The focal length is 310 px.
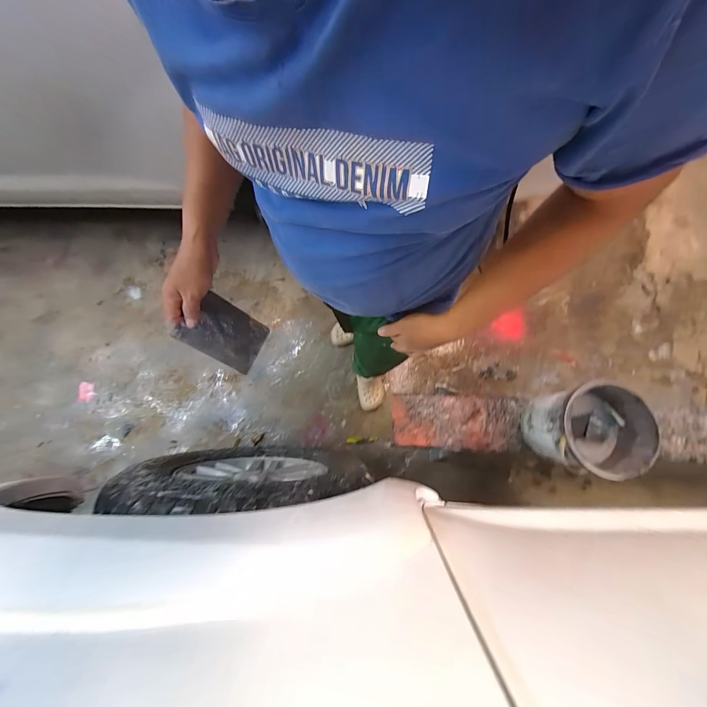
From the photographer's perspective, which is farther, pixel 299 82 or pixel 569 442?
pixel 569 442

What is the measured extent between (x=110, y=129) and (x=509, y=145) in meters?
1.640

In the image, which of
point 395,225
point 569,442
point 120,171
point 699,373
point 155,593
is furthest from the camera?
point 699,373

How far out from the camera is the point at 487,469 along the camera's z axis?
1.350 m

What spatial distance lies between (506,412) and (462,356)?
506 mm

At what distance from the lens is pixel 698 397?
1.422 meters

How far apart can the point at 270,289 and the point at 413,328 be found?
1.149 meters

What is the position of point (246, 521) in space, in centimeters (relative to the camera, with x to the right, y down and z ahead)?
(-17.4, 27.4, 50.0)

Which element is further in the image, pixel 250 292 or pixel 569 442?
pixel 250 292

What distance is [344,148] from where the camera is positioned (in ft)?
0.747

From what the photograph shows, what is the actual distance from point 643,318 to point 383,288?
69.89 inches

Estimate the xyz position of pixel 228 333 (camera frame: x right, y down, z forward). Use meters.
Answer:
(-0.220, -0.035, 0.541)

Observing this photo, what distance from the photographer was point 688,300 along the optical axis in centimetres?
150.2

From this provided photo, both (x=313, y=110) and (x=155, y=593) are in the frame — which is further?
(x=155, y=593)

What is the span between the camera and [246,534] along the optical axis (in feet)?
1.599

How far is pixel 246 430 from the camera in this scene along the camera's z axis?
1399mm

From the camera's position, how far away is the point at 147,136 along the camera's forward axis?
132.6 centimetres

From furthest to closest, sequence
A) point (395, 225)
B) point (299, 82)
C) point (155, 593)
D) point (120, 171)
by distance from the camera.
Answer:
1. point (120, 171)
2. point (155, 593)
3. point (395, 225)
4. point (299, 82)

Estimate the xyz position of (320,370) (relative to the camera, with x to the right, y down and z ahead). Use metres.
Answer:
(-0.153, 0.080, 1.433)

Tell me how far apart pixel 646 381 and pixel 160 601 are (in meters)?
1.924

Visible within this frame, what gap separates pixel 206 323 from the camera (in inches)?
20.22

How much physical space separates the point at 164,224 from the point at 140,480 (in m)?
1.369

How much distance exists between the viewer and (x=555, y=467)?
4.497 ft
